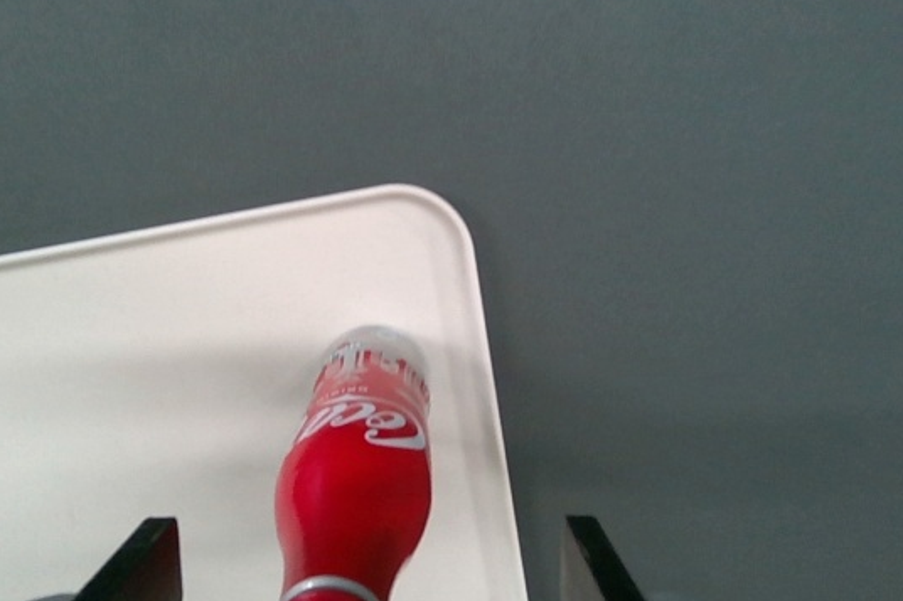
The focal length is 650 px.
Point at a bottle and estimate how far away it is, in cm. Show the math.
Position in the image: (354, 477)
Edges: (275, 513), (423, 526)
Size in the image = √((423 - 275)² + (526 - 513)²) = 149 px
Actual size ≈ 4.2 cm
Distance from the camera = focal length · actual size / size in the image = 650 · 4.2 / 149 = 18.3 cm
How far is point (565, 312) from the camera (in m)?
0.302
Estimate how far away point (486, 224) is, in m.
0.292
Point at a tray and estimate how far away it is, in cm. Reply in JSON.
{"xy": [58, 396], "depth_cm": 31.2}
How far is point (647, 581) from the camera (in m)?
0.334
